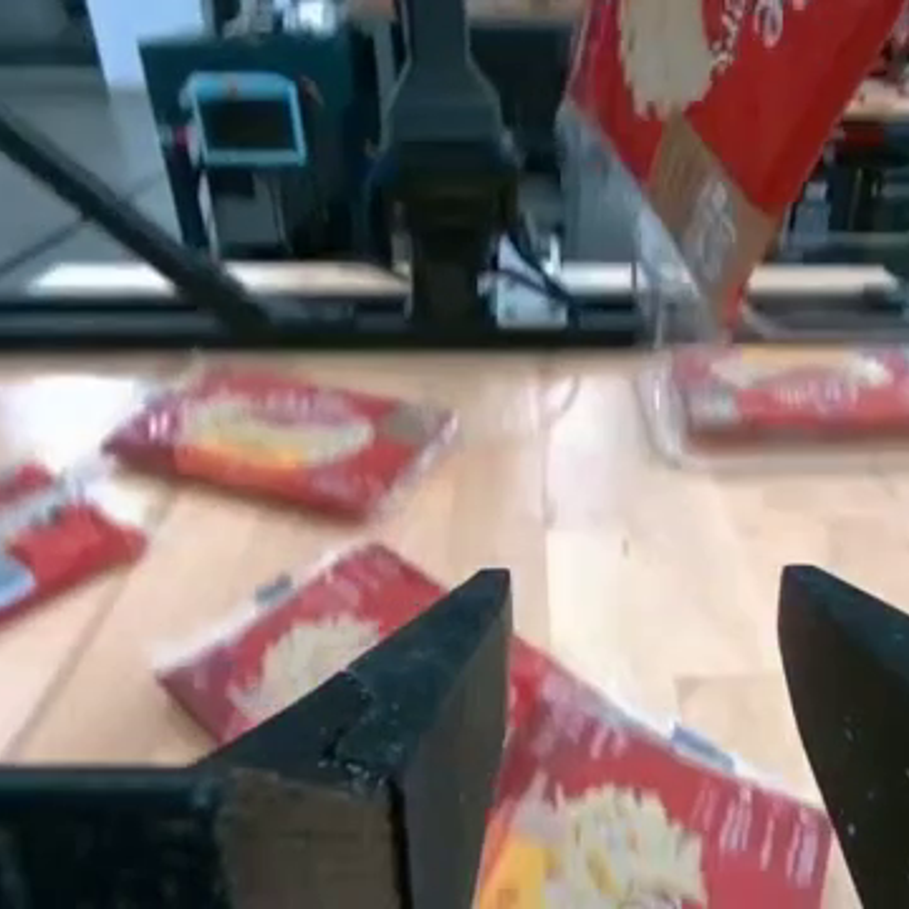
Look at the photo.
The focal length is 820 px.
end effector lateral offset to the top popcorn bag at pixel (x=715, y=79): Right: 0.02 metres.
the top popcorn bag at pixel (x=715, y=79) offset from the fingertips along pointing direction: 0.09 metres.
side shift to align with the label-side bag at pixel (x=316, y=445): Left: 0.14 metres.
jaw tips to the label-side bag at pixel (x=316, y=445) forward along the approach axis: 0.31 metres.
